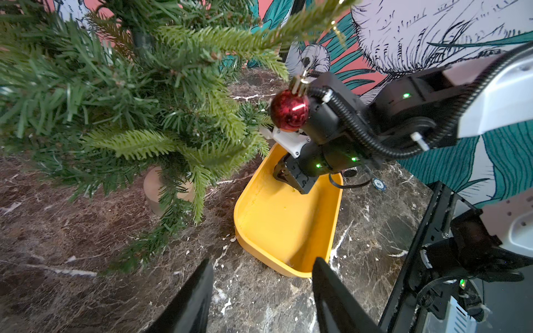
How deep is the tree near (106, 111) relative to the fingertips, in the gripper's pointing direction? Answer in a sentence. Ignoring sideways offset, the tree near (106, 111) is ahead of the fingertips along the tool axis by 6.7 centimeters.
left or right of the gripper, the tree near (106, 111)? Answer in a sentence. With the gripper as reference, the tree near (106, 111) sits to the left.
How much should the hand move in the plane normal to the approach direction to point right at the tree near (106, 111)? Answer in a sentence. Aligning the claw with the tree near (106, 111) in the gripper's frame takes 10.7 centimeters to the left and 5.9 centimeters up.
